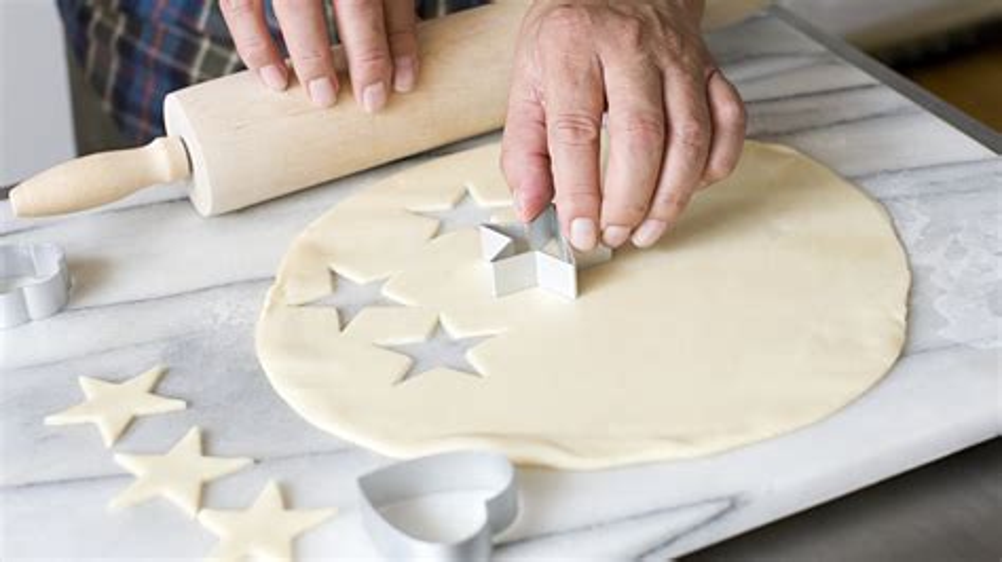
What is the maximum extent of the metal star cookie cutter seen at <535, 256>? 0.067 m
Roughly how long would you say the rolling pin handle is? 0.100 m
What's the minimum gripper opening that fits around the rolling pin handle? 0.026 m
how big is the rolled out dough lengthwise 0.329 m
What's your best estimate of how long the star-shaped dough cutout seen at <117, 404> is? 0.069 m
